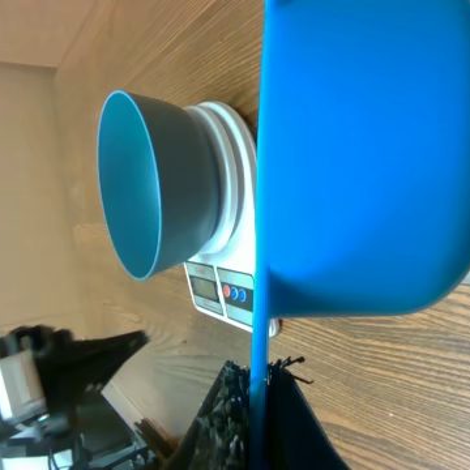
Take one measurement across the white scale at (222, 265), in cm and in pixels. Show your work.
Real size ≈ 21.9 cm
Edges: (219, 318), (221, 103)
Size in pixels = √((221 − 219)² + (318 − 103)²) = 215 px
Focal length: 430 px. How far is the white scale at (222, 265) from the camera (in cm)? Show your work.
Distance = focal length × real size / size in pixels = 430 × 21.9 / 215 = 43.8 cm
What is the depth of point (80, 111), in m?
0.816
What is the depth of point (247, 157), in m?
0.358
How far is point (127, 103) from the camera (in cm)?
38.6
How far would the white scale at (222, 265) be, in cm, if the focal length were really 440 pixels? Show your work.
Distance = focal length × real size / size in pixels = 440 × 21.9 / 215 = 44.8 cm
